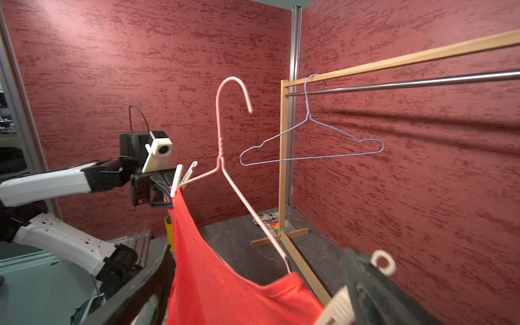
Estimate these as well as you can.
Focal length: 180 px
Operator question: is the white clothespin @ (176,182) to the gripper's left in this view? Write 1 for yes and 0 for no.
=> 1
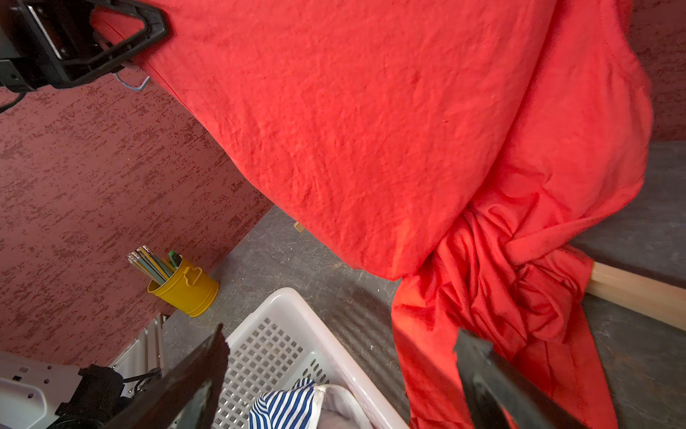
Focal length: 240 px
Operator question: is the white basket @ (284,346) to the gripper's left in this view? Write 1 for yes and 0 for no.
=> 1
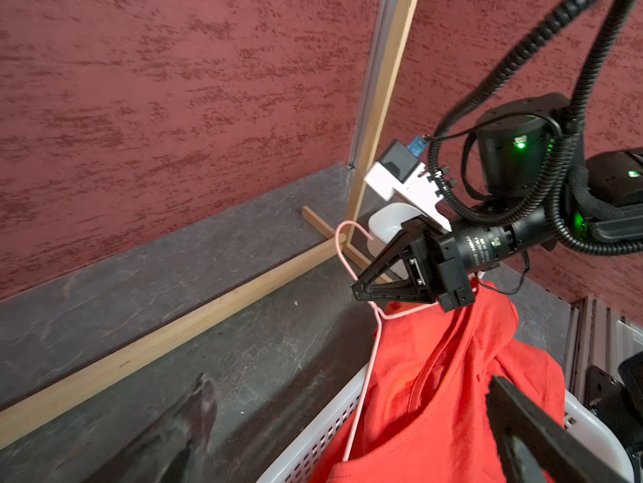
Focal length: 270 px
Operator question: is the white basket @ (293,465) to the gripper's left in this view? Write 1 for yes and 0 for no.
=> 1
